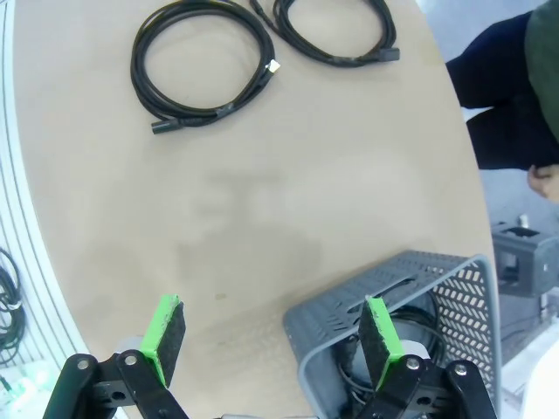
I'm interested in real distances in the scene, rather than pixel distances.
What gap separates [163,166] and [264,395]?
0.312 meters

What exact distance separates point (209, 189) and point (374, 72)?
0.846 ft

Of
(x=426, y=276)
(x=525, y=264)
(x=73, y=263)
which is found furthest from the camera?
(x=525, y=264)

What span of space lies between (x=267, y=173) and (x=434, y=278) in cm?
21.0

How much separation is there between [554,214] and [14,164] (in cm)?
250.3

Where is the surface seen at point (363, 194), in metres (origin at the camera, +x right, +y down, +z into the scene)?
(0.102, -0.027, 0.378)

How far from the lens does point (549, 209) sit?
1.533 meters

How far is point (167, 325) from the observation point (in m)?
0.109

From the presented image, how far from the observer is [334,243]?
37.5 cm

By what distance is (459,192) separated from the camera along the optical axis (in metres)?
0.405

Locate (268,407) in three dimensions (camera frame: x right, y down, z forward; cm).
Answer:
(-1.6, 25.5, 37.1)

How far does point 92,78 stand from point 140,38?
76 mm

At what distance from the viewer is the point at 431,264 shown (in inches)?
12.23

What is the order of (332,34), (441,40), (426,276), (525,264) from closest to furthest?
(426,276)
(332,34)
(525,264)
(441,40)

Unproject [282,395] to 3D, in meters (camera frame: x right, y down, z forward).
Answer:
(0.003, 0.237, 0.373)

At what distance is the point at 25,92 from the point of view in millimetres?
294

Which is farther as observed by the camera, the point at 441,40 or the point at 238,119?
the point at 441,40

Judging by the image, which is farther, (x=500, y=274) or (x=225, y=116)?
(x=500, y=274)

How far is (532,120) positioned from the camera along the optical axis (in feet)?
1.629

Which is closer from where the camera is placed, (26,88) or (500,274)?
(26,88)

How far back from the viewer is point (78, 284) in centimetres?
32.2

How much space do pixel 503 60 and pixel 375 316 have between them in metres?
0.707

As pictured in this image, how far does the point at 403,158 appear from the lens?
386 millimetres
